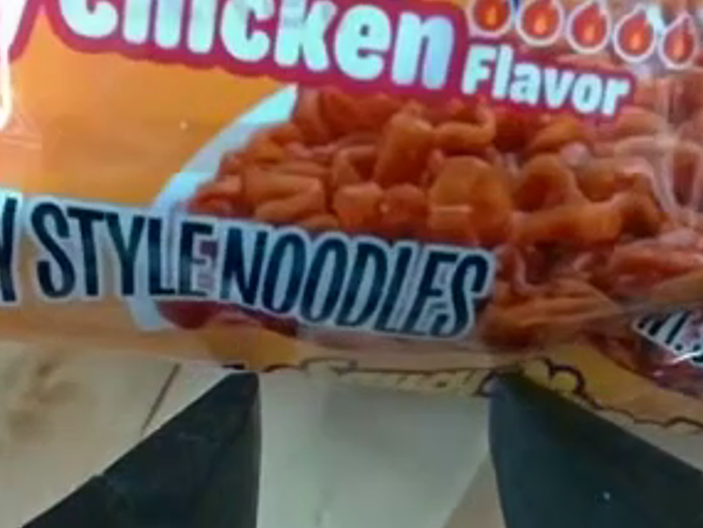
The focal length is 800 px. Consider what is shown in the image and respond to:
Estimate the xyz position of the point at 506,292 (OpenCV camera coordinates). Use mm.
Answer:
(17, 3, 88)

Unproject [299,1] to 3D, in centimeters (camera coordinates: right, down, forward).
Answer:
(-0.5, -2.4, 7.4)

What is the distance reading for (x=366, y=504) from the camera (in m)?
0.123

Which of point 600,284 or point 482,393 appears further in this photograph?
point 482,393

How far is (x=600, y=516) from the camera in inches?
2.97

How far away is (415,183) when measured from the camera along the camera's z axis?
0.081m

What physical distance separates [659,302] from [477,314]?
20 mm

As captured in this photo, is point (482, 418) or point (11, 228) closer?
point (11, 228)

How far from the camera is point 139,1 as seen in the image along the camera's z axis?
73 mm

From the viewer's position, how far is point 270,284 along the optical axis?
85 mm

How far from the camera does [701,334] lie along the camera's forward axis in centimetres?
9.3

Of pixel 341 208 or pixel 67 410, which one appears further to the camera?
pixel 67 410

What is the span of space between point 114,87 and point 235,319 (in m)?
0.028

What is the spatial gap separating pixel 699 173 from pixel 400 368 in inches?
1.60

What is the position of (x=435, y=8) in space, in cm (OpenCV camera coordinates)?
(0.8, -2.4, 7.6)

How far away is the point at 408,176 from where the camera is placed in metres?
0.081

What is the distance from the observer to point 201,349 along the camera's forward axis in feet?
0.309

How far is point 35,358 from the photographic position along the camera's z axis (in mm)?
117

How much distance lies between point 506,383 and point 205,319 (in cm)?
3.9
